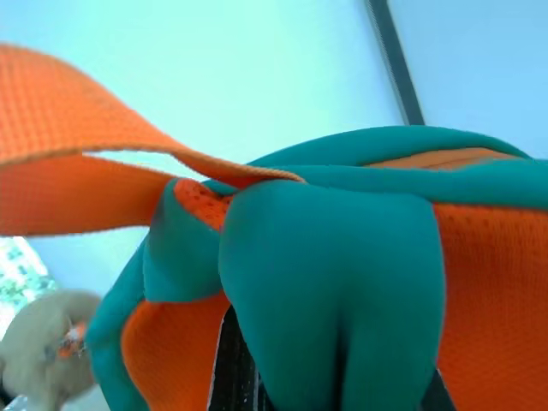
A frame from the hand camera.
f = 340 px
1. Depth estimate for the backpack @ (x=335, y=282), please. I need it in cm.
About 5.5 cm from the camera.
2. Of the two, the surface at (x=153, y=364) and the surface at (x=253, y=269), which one is farther back?
The surface at (x=153, y=364) sits farther back.
3. In this picture, how far from the camera is the surface at (x=283, y=210) (cm)?
Around 6.0 cm.
4. What distance is the surface at (x=251, y=199) from the camera at (cm)?
Depth: 6.4 cm.
5. how far away is the surface at (x=398, y=210) from the camera in this shot
I need it in cm.
Maybe 6.5 cm.
6. Please tell me the depth of the surface at (x=512, y=241) as seen from the camera. I need it in cm.
7.4 cm or so.
